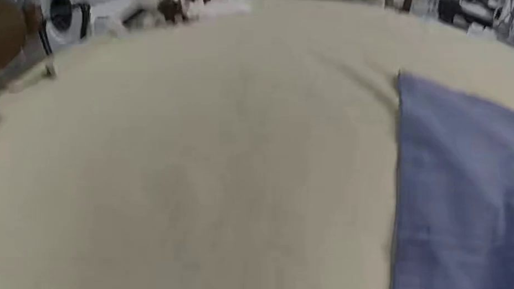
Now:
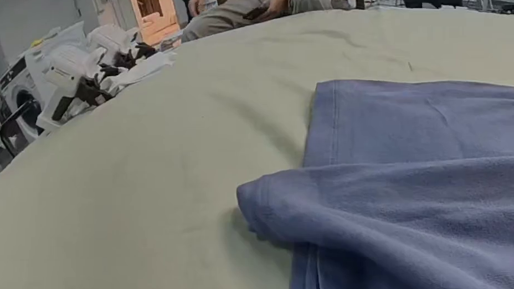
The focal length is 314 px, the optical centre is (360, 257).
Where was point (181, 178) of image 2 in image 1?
[316, 99]
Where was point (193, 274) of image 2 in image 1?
[347, 149]
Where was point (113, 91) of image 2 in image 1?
[191, 16]
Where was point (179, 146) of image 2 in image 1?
[303, 79]
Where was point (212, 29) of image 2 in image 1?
out of view
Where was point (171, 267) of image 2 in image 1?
[329, 143]
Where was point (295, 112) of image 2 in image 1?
[388, 85]
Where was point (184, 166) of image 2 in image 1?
[315, 93]
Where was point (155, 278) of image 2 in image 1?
[318, 145]
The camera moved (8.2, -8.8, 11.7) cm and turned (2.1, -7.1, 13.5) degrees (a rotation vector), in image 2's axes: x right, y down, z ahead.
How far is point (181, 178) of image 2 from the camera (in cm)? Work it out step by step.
Same point in image 1: (316, 99)
Lens distortion: too large to triangulate
Depth ~ 19.6 cm
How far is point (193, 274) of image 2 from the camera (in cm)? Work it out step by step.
Same point in image 1: (347, 149)
Lens distortion: too large to triangulate
Depth ~ 14.0 cm
